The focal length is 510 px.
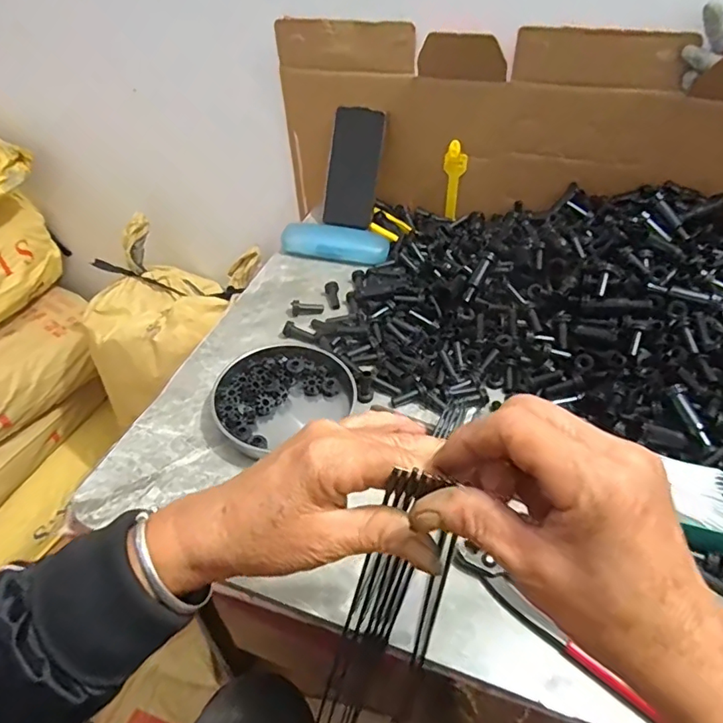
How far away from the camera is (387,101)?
0.739 m

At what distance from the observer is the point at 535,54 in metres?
0.628

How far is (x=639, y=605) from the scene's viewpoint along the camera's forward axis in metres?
0.178

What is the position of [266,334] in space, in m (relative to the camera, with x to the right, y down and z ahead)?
(-0.115, -0.033, 0.625)

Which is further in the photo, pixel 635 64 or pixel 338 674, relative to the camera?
pixel 338 674

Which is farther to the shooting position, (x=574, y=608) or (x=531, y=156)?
(x=531, y=156)

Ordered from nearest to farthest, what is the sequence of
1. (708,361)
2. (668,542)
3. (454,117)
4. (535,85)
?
(668,542)
(708,361)
(535,85)
(454,117)

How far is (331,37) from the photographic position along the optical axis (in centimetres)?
70.5

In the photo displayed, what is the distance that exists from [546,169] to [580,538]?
67.3cm

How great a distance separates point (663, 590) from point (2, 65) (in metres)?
1.440

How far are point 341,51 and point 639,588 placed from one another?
752mm

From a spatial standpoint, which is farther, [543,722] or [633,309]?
[543,722]

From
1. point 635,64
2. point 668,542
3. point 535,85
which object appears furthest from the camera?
point 535,85

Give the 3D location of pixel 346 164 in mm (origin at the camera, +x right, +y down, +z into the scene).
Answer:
(-23, -303, 788)

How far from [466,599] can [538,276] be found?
1.273ft

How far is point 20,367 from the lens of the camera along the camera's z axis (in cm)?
108.4

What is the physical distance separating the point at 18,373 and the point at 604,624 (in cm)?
120.8

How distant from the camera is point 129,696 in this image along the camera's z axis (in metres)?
1.050

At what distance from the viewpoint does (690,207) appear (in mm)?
631

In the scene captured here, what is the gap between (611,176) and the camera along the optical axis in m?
0.696

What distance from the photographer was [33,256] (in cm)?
111.9

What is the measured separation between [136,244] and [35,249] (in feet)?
1.025

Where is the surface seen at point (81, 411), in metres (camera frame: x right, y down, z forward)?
(-0.689, 0.123, 1.261)
